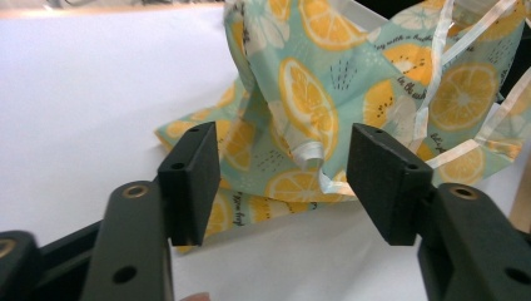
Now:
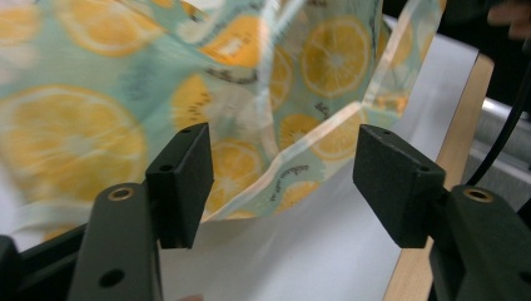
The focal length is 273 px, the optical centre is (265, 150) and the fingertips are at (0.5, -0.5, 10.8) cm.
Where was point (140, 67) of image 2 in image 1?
[346, 63]
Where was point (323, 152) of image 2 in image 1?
[446, 175]
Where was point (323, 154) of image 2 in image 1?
[446, 177]
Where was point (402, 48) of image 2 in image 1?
[521, 102]
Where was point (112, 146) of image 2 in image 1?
[316, 119]
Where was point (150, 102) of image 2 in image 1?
[347, 93]
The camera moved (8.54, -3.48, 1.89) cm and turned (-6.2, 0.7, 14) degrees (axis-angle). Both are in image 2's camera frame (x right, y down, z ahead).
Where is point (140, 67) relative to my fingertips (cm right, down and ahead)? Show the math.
Match in image 1: (346, 63)
Lens distortion: small
Corrected for the turn = (346, 63) rotated by (6.2, -0.7, -14) degrees = (318, 12)
Parallax in x = 318 − 140 = 178 px
Pixels from centre = 318 − 265 = 53 px
Depth = (focal length × move right − pixels from centre × move ahead) ÷ parallax = (273 × 8.54 − 53 × 1.89) ÷ 178 = (2331.42 − 100.17) ÷ 178 = 2231.25 ÷ 178 = 12.5 cm
Right of the camera = (x − centre x) × depth ÷ focal length = (140 − 265) × 12.5 ÷ 273 = -5.7 cm
Down from the camera = (y − centre y) × depth ÷ focal length = (67 − 150) × 12.5 ÷ 273 = -3.8 cm
From the fingertips = (right, down, depth) − fingertips = (-5.7, -3.8, 12.5) − (0.5, -0.5, 10.8) = (-6.2, -3.3, 1.7) cm
Is that point where the fingertips would close? no
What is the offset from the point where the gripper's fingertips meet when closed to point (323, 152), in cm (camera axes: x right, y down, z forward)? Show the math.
Match in image 1: (446, 175)
Lens distortion: small
Corrected for the turn = (446, 175) rotated by (6.2, -0.7, -14) degrees = (439, 102)
Parallax in x = 439 − 323 = 116 px
Pixels from centre = 439 − 265 = 174 px
Depth = (focal length × move right − pixels from centre × move ahead) ÷ parallax = (273 × 8.54 − 174 × 1.89) ÷ 116 = (2331.42 − 328.86) ÷ 116 = 2002.56 ÷ 116 = 17.3 cm
Right of the camera = (x − centre x) × depth ÷ focal length = (323 − 265) × 17.3 ÷ 273 = 3.7 cm
Down from the camera = (y − centre y) × depth ÷ focal length = (152 − 150) × 17.3 ÷ 273 = 0.1 cm
From the fingertips = (right, down, depth) − fingertips = (3.7, 0.1, 17.3) − (0.5, -0.5, 10.8) = (3.2, 0.6, 6.5) cm
Is that point where the fingertips would close? no
